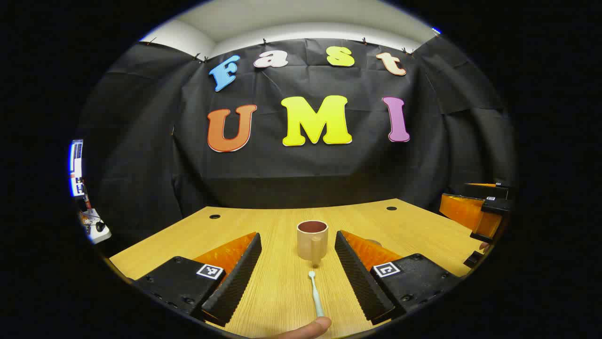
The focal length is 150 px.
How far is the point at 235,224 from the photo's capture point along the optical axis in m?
0.529

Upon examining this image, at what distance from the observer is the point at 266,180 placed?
2.307ft

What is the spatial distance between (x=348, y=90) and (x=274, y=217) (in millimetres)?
853

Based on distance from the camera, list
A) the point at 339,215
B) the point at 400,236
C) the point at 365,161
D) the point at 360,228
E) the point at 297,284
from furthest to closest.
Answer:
the point at 365,161 → the point at 339,215 → the point at 360,228 → the point at 400,236 → the point at 297,284

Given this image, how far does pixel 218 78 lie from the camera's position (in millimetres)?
693

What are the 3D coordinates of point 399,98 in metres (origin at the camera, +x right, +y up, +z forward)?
(0.627, 0.528, 0.671)

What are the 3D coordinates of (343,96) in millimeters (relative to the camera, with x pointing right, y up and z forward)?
(247, 480, 706)

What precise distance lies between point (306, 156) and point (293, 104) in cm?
32.2

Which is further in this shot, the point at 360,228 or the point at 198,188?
the point at 198,188

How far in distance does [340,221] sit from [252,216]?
37.2 cm

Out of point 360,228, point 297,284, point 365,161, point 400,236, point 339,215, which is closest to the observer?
point 297,284

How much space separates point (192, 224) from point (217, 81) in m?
0.944

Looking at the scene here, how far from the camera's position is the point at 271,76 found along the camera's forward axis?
27.79 inches

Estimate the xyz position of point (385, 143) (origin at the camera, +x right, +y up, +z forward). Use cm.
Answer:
(46.0, 17.8, 69.3)

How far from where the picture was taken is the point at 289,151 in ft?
2.334

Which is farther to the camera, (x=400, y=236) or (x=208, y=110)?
(x=208, y=110)

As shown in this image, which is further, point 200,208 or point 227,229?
point 200,208

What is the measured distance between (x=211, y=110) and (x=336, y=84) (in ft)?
2.464

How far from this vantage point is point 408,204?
60.7 centimetres

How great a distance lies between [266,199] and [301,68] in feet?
2.922

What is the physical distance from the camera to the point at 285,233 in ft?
1.557

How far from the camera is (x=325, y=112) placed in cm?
70.6

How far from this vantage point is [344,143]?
706 mm
